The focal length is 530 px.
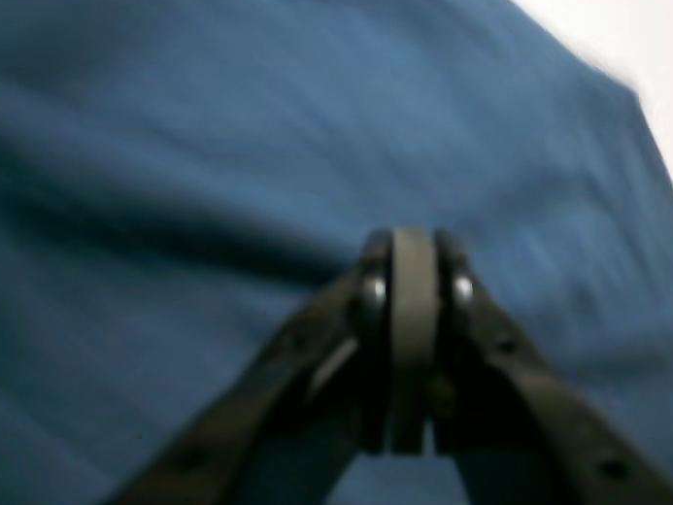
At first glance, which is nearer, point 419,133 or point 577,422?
point 577,422

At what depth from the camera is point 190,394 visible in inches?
7.47

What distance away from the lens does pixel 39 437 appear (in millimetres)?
172

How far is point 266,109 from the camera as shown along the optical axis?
0.766ft

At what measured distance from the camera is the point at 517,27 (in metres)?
0.30

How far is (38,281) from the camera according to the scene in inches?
7.26

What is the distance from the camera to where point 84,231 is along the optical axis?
19.2 cm

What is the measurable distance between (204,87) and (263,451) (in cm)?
18.7

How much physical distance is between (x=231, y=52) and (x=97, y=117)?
6.1 cm

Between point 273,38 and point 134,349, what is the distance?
14.5cm

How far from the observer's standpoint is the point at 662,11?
385 mm

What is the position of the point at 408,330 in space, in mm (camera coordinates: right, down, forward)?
(13, 14, 94)

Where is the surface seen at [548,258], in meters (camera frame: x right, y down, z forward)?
(0.112, 0.003, 0.268)

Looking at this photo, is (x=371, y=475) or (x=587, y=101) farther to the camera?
(x=587, y=101)

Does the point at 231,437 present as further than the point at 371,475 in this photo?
No

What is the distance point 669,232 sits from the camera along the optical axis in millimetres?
312

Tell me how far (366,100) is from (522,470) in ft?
0.70
